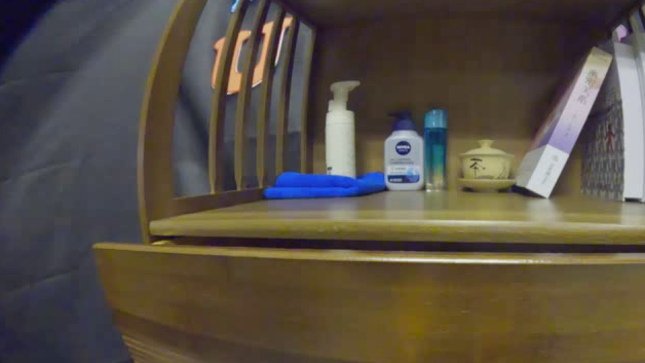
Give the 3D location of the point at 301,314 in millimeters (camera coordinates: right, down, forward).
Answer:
(-15, 77, 161)

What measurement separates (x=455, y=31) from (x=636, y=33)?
30.8cm

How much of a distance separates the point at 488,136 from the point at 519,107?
3.07 inches

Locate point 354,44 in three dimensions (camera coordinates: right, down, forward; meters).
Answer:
(0.035, -0.296, 0.574)

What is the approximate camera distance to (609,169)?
0.30 m

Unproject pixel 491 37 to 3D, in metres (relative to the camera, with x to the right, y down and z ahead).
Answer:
(0.255, -0.305, 0.473)

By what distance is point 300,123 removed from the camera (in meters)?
0.59

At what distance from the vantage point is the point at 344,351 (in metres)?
0.15

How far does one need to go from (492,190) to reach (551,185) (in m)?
0.10

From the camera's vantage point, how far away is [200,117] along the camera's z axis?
43.53 inches

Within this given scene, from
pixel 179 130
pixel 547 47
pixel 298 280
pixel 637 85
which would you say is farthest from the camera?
pixel 179 130

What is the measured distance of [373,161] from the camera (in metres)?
0.56

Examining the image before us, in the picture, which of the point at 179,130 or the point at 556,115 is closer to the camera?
the point at 556,115

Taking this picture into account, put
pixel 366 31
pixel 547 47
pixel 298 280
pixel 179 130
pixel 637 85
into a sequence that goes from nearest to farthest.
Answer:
pixel 298 280 < pixel 637 85 < pixel 547 47 < pixel 366 31 < pixel 179 130

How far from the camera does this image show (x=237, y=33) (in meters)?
0.39

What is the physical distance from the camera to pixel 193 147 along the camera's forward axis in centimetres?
111.5

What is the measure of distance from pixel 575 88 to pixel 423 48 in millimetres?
291

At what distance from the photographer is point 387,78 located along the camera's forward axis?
0.55m

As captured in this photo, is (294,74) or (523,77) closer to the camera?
(523,77)

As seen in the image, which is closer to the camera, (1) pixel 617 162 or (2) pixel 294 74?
(1) pixel 617 162

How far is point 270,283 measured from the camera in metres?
0.17

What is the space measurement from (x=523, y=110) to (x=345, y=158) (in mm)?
296

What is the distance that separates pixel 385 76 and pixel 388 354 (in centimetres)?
51.8
